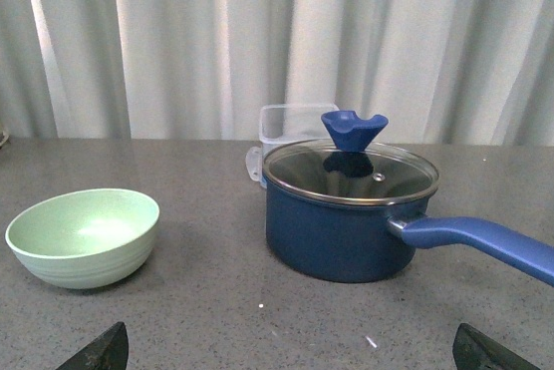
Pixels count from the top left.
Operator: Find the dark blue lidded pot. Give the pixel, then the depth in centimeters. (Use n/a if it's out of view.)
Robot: (349, 212), 34 cm
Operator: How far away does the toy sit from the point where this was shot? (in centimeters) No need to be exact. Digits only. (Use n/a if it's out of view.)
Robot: n/a
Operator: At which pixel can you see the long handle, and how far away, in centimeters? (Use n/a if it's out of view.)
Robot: (489, 244), 26 cm
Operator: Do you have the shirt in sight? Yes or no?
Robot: No.
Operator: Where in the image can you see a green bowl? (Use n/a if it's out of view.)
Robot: (83, 235)
